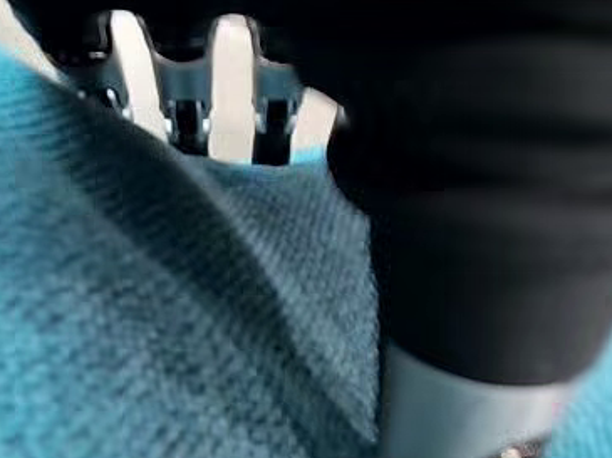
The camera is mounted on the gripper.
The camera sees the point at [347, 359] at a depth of 0.107 metres.
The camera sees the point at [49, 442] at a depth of 0.062 metres.
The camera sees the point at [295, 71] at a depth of 0.066 metres.
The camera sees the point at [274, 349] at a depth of 0.099 metres.
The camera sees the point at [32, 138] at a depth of 0.098 metres.
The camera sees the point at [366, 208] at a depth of 0.064 metres.
